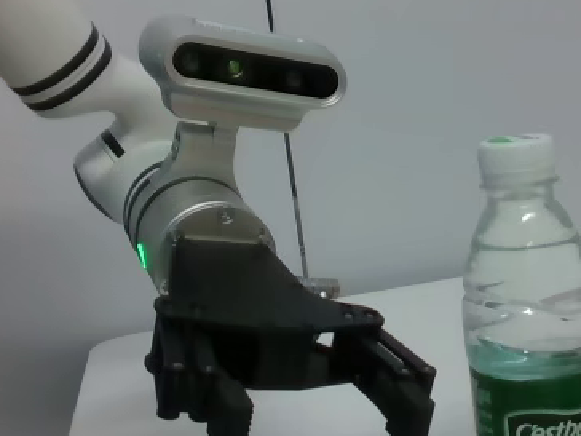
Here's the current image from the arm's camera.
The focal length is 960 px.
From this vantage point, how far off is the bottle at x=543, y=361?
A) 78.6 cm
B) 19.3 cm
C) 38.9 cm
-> C
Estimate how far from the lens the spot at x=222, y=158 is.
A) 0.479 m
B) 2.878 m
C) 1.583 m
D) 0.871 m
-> A
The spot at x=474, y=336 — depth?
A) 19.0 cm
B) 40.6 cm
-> B
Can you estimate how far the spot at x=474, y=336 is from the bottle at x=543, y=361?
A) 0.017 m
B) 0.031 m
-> B
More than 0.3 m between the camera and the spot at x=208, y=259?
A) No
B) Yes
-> B
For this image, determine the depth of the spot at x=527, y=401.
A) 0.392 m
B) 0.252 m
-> A
